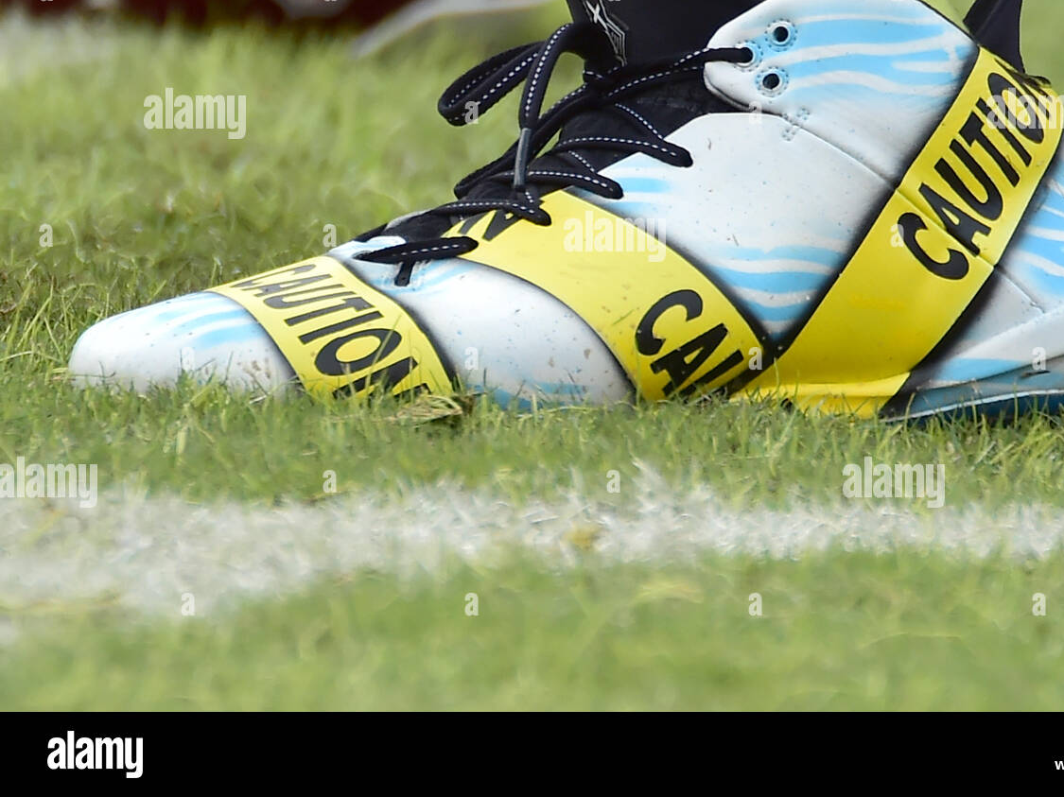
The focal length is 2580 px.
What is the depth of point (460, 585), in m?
0.609
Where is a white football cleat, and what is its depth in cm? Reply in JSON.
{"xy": [718, 218], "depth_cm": 73.8}
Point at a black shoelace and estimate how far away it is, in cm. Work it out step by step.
Pixel: (537, 129)
Endpoints: (364, 259), (744, 48)
Span in pixels = sqrt((744 - 364)^2 + (259 - 48)^2) = 435 px
True span ≈ 12.9 cm
Distance from the camera = focal length * true span / span in pixels = 2580 * 12.9 / 435 = 76.5 cm
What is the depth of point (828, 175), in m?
0.737
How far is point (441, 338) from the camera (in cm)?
73.2
